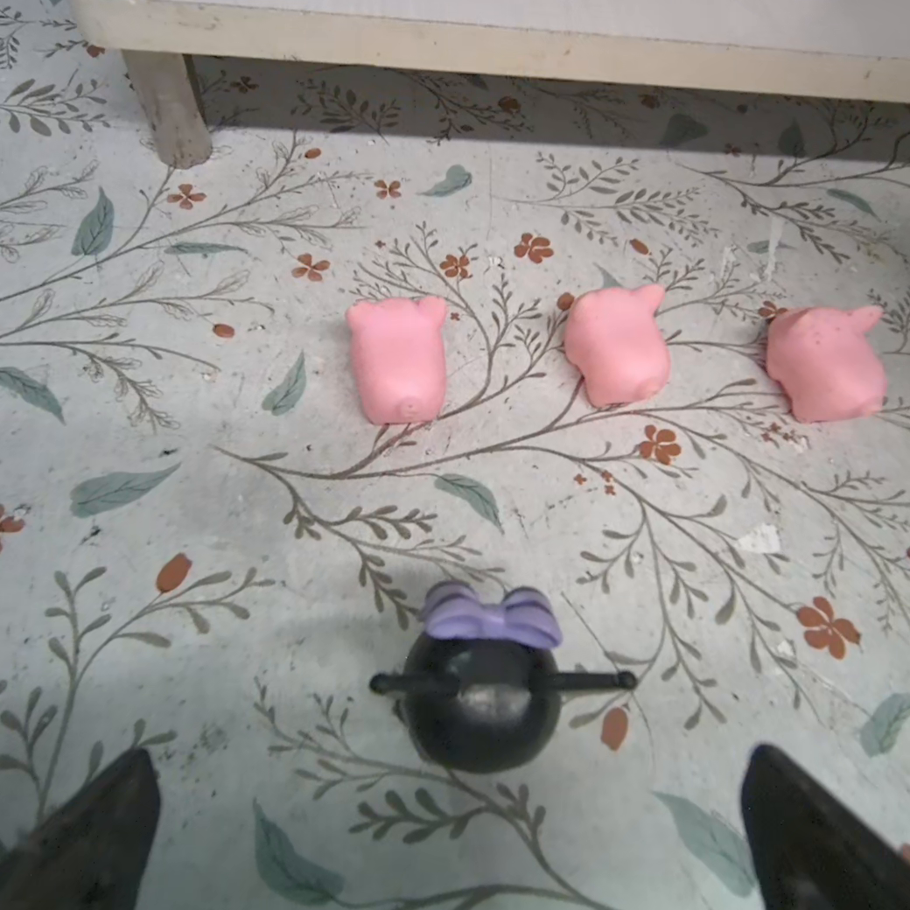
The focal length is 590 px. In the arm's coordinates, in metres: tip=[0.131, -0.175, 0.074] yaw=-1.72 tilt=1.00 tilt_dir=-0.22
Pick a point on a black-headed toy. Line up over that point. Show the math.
Black-headed toy: pixel (480, 710)
Where the gripper would land: (414, 797)
Error right in the image ≈ 0.010 m
Error up in the image ≈ 0.014 m
Image right, in the arm's axes = (cos(yaw), sin(yaw)) = (cos(-1.72), sin(-1.72)) = (-0.149, -0.989)
Image up, in the arm's axes = (-sin(yaw), cos(yaw)) = (0.989, -0.149)
Move = error right · image right + error up · image up = 0.010 · (-0.149, -0.989) + 0.014 · (0.989, -0.149) = (0.012, -0.012) m
Target = tip + move = (0.131, -0.175) + (0.012, -0.012) = (0.143, -0.187) m
Distance to move = √(0.012² + (-0.012)²) = 0.017 m
Lined up to begin with (within 0.02 m)? 0.017 < 0.02, so yes
